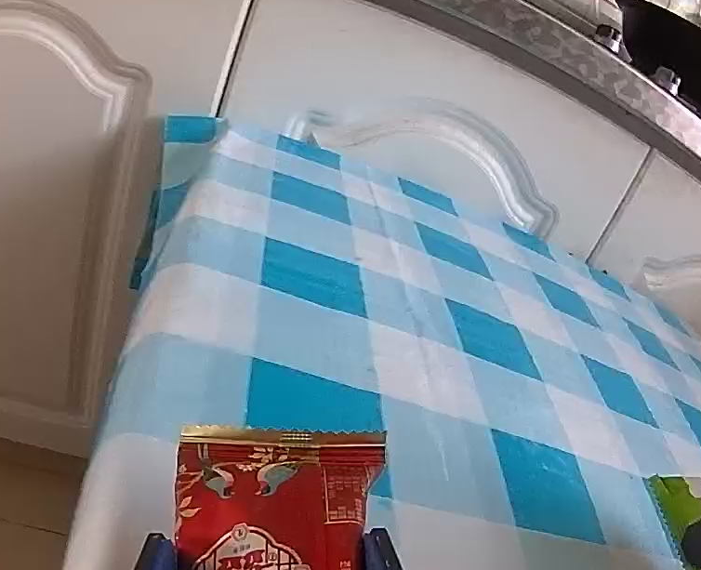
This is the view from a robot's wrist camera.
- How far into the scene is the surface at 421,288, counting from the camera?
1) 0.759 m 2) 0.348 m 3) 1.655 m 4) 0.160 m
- 2
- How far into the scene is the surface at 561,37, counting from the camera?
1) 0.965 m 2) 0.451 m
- 2
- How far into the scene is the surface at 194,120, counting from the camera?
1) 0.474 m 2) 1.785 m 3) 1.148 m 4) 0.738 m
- 1
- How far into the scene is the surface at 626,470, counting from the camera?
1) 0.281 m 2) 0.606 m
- 1
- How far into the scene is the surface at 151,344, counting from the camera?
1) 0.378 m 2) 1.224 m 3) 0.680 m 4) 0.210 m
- 4
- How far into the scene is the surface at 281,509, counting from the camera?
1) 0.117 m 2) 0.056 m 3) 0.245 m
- 1
